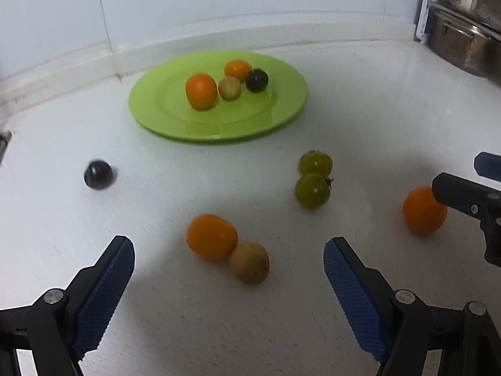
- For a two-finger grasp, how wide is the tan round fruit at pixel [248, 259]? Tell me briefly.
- Maybe 0.025 m.
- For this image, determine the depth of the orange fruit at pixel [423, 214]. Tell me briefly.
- 0.176 m or so.
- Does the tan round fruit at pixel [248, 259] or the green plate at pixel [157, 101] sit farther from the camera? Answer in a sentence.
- The green plate is the more distant one.
